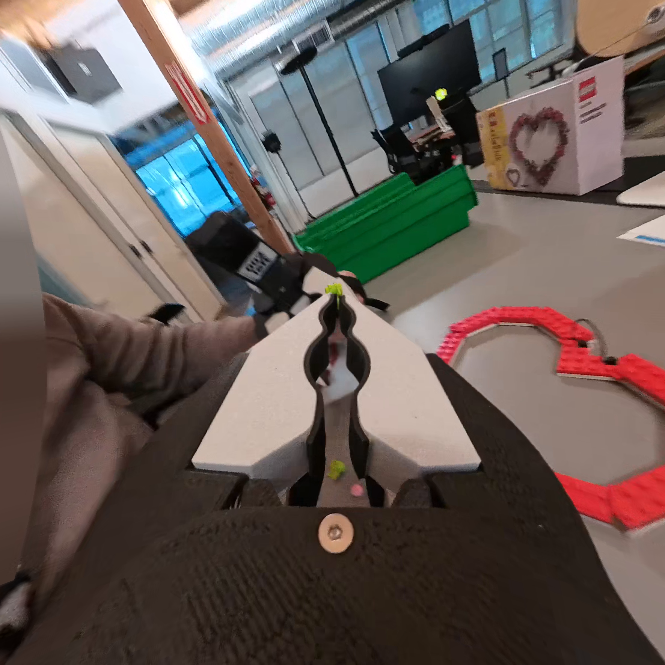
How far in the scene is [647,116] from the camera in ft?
8.803

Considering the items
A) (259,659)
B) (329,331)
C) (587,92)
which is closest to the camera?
(259,659)

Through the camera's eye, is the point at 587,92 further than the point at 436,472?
Yes

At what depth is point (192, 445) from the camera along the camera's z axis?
0.070 m

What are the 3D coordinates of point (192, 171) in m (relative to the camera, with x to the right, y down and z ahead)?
(-2.182, -2.535, 4.697)

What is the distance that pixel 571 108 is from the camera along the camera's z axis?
361 mm

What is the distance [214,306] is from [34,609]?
166.57 inches

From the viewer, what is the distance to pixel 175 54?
2368 mm

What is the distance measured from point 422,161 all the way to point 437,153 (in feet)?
0.713

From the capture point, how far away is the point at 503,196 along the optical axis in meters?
0.542

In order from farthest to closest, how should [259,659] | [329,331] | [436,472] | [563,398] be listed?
[563,398] → [329,331] → [436,472] → [259,659]

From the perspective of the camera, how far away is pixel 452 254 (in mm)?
447

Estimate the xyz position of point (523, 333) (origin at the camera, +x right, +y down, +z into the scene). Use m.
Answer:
(0.167, 0.000, 0.261)

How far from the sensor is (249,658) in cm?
4.0

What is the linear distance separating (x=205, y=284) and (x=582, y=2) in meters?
4.386

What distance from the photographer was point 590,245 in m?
0.314

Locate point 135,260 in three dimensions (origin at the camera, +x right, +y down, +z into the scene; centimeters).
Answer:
(-196.7, -73.5, 304.3)

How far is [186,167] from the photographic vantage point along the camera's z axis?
464.2 cm

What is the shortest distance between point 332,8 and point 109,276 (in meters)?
4.683

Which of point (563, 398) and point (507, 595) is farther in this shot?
point (563, 398)

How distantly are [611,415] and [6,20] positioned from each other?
4.121m

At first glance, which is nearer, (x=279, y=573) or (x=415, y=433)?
(x=279, y=573)

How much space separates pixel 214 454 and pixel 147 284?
11.945 ft
